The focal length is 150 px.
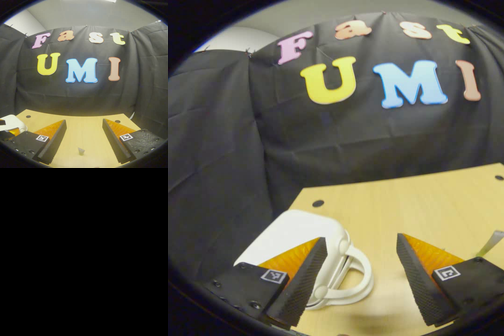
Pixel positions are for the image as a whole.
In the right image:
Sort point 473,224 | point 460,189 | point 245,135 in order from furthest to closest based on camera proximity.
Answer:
point 245,135
point 460,189
point 473,224

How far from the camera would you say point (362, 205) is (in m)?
0.604

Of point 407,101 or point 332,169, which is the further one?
point 332,169

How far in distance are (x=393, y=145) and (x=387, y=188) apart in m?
0.387

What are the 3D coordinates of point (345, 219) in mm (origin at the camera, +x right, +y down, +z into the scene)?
(33, 225, 549)

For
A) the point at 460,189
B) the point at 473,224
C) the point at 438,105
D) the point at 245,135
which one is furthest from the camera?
the point at 245,135

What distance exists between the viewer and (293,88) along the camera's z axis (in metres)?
0.979

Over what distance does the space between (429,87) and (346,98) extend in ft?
1.841

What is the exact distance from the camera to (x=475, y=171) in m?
0.549

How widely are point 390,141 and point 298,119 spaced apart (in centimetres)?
68.4

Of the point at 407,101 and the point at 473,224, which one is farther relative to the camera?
the point at 407,101

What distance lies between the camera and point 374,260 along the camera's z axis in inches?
13.31

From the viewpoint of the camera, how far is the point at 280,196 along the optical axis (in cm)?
130.3

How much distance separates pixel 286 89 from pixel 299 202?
37.64 inches

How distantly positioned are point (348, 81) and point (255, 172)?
1.054 m

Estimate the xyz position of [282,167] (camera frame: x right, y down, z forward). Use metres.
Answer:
(-0.452, -0.008, 1.202)

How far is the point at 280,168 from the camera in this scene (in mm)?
1209

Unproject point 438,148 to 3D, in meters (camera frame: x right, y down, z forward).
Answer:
(0.673, -0.149, 0.811)

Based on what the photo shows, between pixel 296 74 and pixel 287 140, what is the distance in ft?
2.026

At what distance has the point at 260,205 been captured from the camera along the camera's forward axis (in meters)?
1.108

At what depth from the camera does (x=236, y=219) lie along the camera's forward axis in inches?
32.62

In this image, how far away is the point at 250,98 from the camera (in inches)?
41.80

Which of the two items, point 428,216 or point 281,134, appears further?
point 281,134
